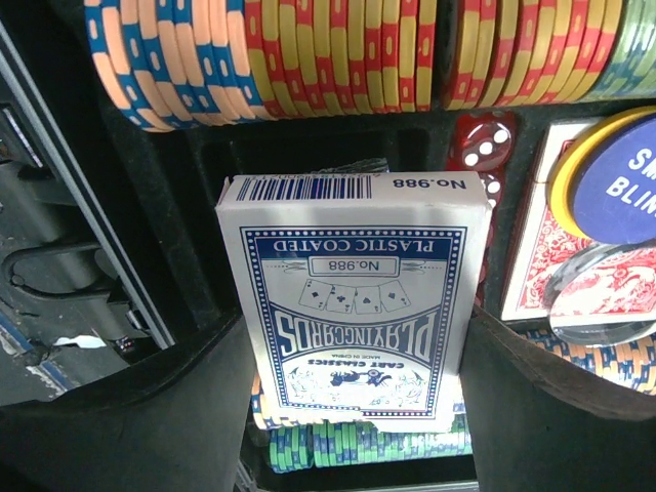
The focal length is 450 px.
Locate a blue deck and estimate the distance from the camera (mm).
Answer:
(354, 246), 109 mm

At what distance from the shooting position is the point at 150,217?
0.13 meters

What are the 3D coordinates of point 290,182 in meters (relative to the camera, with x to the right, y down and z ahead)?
(-0.009, -0.015, 0.110)

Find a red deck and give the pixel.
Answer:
(532,255)

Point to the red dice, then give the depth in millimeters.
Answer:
[485,140], 128 millimeters

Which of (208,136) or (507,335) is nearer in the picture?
(507,335)

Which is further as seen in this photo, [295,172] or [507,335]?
[295,172]

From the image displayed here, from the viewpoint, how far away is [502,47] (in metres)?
0.09

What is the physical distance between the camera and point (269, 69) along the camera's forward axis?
0.10 m

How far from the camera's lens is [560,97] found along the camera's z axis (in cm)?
10.3

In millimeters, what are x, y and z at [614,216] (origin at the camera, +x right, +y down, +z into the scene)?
(93, -9, 136)

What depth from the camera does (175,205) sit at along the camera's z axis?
12.7 cm

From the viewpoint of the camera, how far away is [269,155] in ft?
0.44

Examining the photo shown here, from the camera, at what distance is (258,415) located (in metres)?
0.19

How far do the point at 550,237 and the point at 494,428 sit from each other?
3.18 inches

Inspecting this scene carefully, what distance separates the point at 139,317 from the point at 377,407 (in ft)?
0.27

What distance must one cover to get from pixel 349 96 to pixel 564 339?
0.15 m

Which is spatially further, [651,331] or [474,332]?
[651,331]

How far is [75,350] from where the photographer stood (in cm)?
24.1

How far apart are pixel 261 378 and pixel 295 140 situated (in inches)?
2.91
